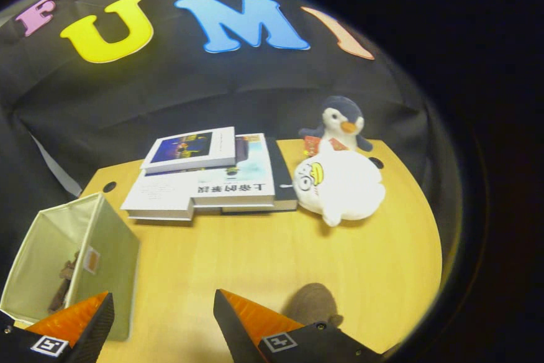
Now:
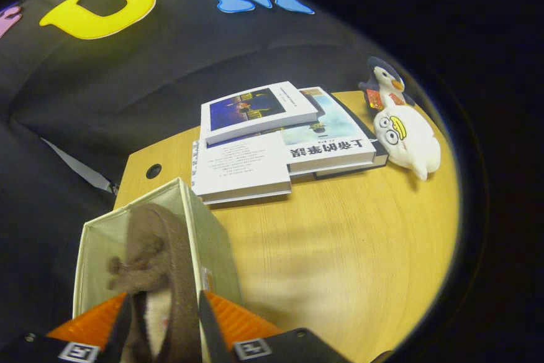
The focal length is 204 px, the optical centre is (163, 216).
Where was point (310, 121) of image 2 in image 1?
[227, 165]
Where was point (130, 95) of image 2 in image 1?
[111, 118]
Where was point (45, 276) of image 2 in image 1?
[1, 257]
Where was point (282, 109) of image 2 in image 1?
[207, 152]
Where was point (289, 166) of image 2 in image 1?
[193, 199]
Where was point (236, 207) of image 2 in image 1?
[154, 225]
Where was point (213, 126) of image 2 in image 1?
[153, 159]
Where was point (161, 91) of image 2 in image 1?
[136, 120]
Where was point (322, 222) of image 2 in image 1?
[211, 248]
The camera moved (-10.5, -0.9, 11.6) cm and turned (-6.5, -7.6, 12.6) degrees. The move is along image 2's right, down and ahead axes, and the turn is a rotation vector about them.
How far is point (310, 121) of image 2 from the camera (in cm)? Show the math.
Match in image 1: (227, 165)
Lens distortion: too large to triangulate
Depth by eye: about 26.3 cm
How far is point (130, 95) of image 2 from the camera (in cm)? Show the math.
Match in image 1: (111, 118)
Lens distortion: too large to triangulate
Depth by eye: about 56.9 cm
